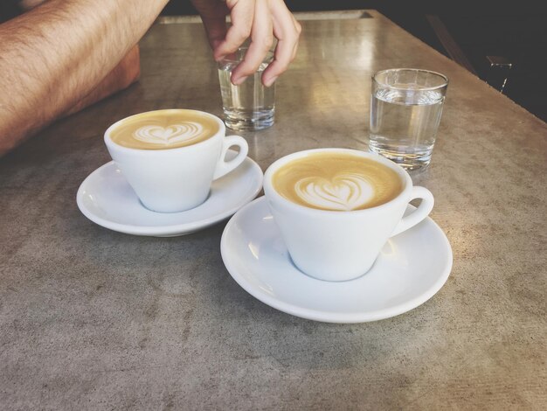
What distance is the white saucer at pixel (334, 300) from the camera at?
about 471 millimetres

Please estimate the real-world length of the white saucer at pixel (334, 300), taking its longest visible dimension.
about 146 millimetres

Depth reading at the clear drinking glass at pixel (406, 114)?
about 672 millimetres

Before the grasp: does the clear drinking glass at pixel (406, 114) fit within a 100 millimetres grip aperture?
yes

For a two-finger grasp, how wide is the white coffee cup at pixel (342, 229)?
about 97 millimetres

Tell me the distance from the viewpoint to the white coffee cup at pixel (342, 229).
about 466 millimetres

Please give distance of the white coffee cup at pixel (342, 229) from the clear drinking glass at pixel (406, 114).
about 240 millimetres

